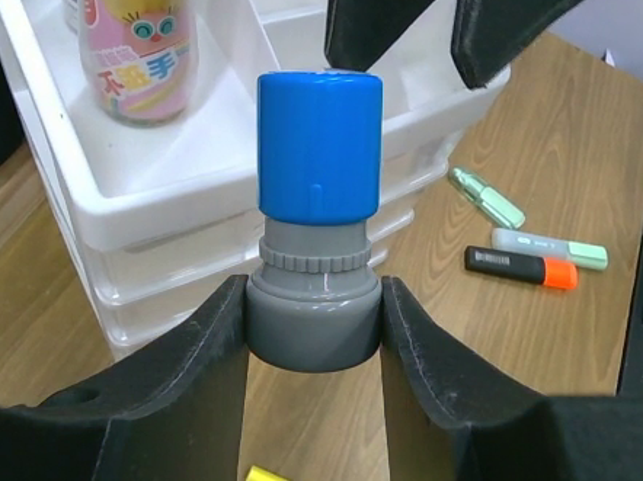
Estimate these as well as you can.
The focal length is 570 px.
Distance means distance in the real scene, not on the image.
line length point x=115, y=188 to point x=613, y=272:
489 millimeters
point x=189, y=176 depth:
258 millimeters
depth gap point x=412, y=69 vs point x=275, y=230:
197 millimeters
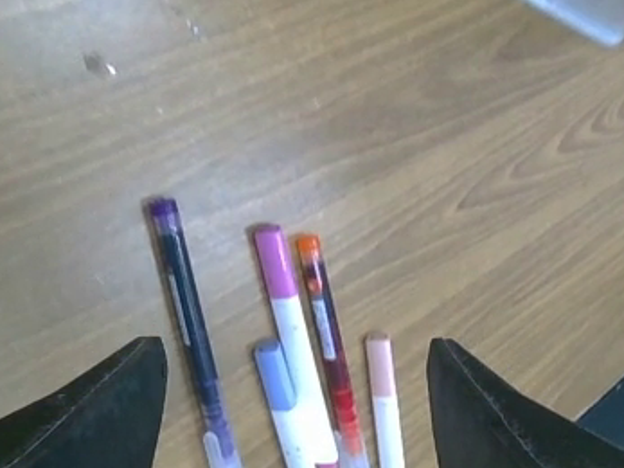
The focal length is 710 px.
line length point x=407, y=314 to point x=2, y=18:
226 millimeters
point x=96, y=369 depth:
123 millimeters
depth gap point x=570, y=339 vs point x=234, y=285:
153 millimeters
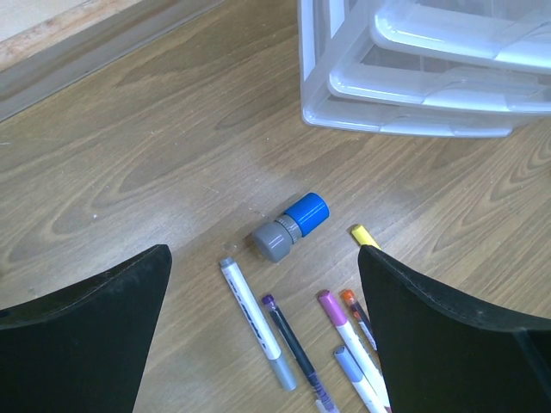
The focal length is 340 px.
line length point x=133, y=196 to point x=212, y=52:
146 millimeters
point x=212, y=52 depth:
302 millimeters
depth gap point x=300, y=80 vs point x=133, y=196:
41 millimeters
